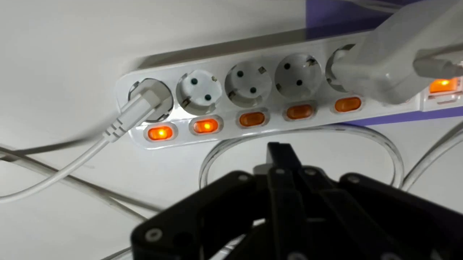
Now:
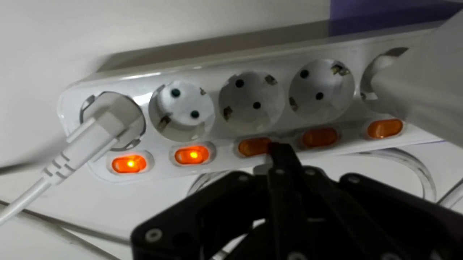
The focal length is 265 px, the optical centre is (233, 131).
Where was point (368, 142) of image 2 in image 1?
[336, 115]
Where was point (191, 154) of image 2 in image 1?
[205, 125]
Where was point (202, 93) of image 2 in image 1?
[213, 79]
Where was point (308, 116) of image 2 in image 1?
[290, 96]
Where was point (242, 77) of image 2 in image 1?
[242, 69]
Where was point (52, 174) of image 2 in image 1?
[110, 134]
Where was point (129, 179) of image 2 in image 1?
[160, 145]
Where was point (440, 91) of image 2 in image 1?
[362, 65]
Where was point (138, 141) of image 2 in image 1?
[167, 115]
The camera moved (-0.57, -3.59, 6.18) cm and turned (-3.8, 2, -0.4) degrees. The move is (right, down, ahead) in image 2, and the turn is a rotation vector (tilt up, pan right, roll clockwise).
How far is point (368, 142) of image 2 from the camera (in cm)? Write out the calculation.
Same point in image 1: (336, 115)
Lens distortion: small
Without the rotation = (336, 115) rotated by (3.8, -2, 0.4) degrees = (326, 98)
Disparity in y = 98 - 142 = -44 px
Pixels from centre = 98 - 131 = -33 px
Depth = (focal length * move down - pixels from centre * move ahead) / disparity = (265 * (-3.59) - (-33) * 6.18) / (-44) = (-951.35 - (-203.94)) / (-44) = -747.41 / (-44) = 17.0 cm
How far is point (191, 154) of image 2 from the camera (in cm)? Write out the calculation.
Same point in image 1: (205, 125)
Lens distortion: small
Without the rotation = (205, 125) rotated by (3.8, -2, 0.4) degrees = (196, 107)
Disparity in y = 107 - 154 = -47 px
Pixels from centre = 107 - 131 = -24 px
Depth = (focal length * move down - pixels from centre * move ahead) / disparity = (265 * (-3.59) - (-24) * 6.18) / (-47) = (-951.35 - (-148.32)) / (-47) = -803.03 / (-47) = 17.1 cm
